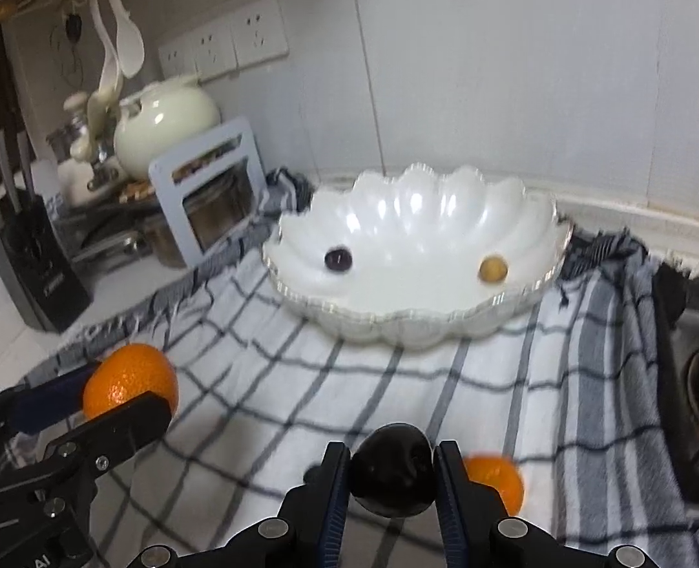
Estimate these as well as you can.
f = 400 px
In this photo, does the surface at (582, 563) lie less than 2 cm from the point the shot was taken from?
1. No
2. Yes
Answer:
1
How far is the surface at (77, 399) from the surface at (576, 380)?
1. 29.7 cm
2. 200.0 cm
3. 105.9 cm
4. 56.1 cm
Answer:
1
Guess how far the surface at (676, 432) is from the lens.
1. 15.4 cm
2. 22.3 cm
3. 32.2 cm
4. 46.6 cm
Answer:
1
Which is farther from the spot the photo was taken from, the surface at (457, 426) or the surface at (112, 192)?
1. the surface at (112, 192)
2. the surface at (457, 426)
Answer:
1
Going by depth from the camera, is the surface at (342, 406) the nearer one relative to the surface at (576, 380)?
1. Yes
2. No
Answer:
2
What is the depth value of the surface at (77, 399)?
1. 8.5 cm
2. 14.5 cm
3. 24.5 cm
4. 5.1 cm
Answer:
2
